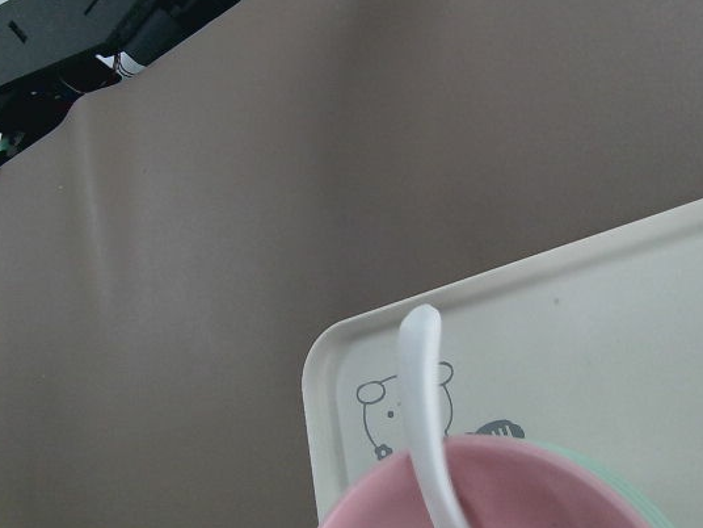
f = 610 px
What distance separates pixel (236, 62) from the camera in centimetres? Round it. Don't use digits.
forty-six centimetres
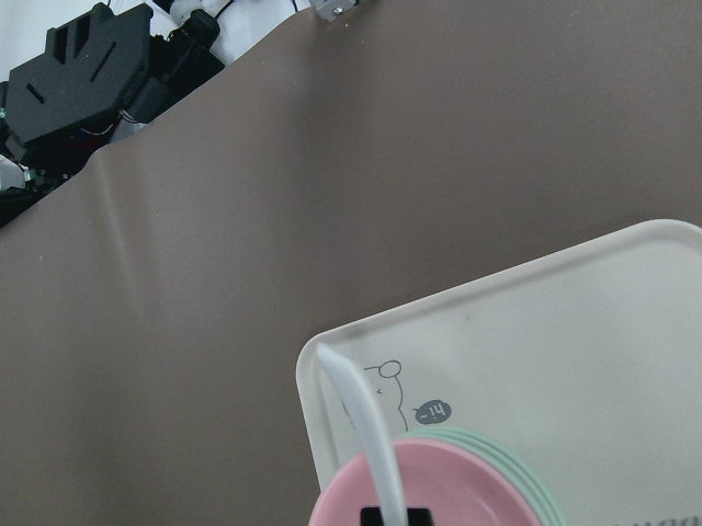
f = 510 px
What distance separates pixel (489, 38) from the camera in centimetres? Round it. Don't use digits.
thirty-eight centimetres
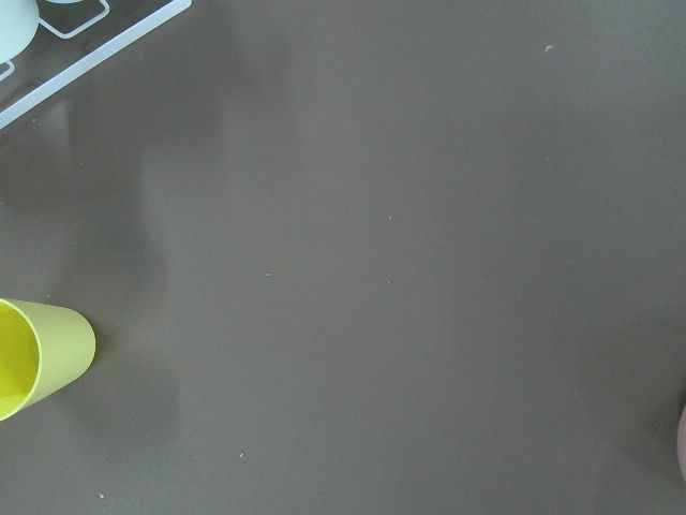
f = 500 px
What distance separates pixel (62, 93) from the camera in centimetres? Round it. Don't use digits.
thirty-nine centimetres
